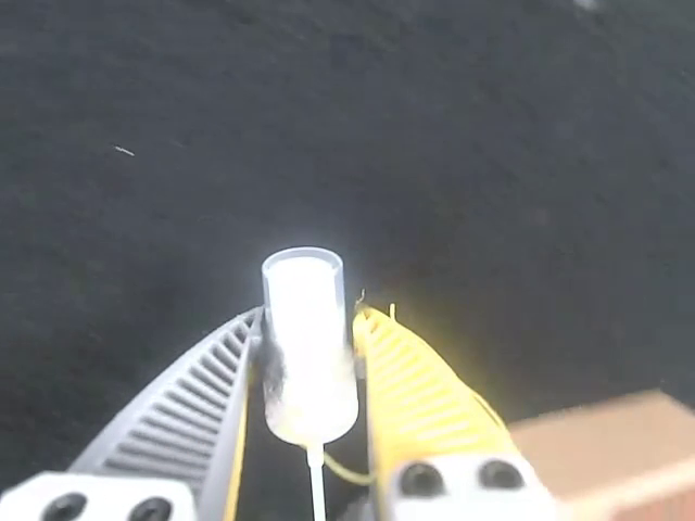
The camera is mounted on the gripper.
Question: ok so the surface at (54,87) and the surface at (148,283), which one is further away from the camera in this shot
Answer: It's the surface at (148,283).

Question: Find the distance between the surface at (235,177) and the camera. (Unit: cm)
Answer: That's 16.7 centimetres.

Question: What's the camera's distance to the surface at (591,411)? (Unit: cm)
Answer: Around 26.4 centimetres.

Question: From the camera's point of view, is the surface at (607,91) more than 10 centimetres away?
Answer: Yes.

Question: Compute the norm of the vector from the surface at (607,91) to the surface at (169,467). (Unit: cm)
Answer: Approximately 21.9 centimetres.

